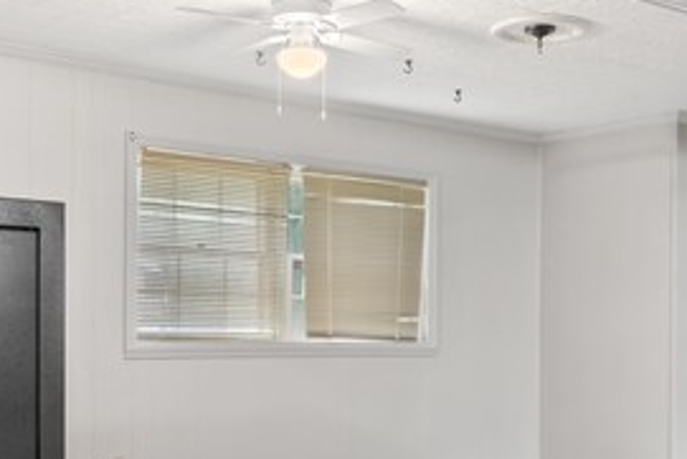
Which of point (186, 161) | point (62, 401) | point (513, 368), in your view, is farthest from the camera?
point (513, 368)

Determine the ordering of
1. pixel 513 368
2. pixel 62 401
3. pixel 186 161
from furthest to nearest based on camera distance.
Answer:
1. pixel 513 368
2. pixel 186 161
3. pixel 62 401

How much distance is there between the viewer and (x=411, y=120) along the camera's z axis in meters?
6.76

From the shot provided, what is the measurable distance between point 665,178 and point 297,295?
7.66ft

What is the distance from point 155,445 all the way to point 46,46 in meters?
1.97

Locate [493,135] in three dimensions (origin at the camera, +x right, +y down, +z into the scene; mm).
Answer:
(959, -594, 7221)

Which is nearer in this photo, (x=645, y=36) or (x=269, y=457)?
(x=645, y=36)

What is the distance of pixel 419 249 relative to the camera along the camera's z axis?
6.89 meters

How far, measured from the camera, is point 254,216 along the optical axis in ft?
20.1

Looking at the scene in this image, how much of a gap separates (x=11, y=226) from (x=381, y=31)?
1.85 meters

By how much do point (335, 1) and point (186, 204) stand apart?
1.84 metres

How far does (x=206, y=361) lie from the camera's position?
575 centimetres

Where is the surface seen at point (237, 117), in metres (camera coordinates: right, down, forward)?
(-0.57, -0.59, 6.02)

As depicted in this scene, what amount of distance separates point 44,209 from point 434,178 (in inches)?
134

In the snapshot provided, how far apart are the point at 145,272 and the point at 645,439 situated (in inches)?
126

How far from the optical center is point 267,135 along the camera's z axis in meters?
6.15

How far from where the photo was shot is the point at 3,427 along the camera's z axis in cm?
377

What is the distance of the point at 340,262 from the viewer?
21.2 ft

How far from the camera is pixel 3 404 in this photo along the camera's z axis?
3.78 metres

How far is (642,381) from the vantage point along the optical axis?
6.73 meters

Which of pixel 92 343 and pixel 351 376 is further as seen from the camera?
pixel 351 376

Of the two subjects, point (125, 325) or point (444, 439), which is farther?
point (444, 439)

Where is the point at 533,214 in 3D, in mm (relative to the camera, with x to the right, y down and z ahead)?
(1266, -96, 7455)
